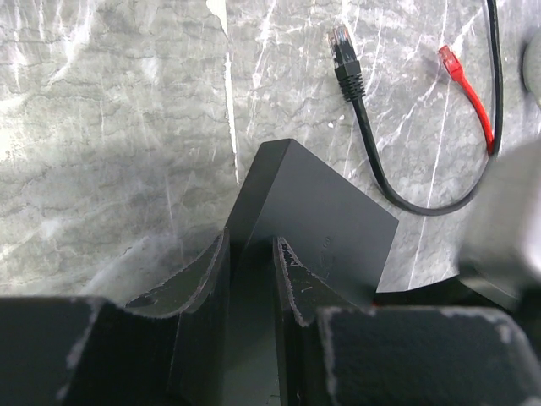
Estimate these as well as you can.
Q1. How far do I need to slide sideways to line up with the connector at (347, 63) in meters? Leave out the unit. Count right as positive.
A1. 0.051

Q2. Would the gripper still be short of the connector at (347, 63) after advancing 0.2 m in the direction it points?
A2. Nope

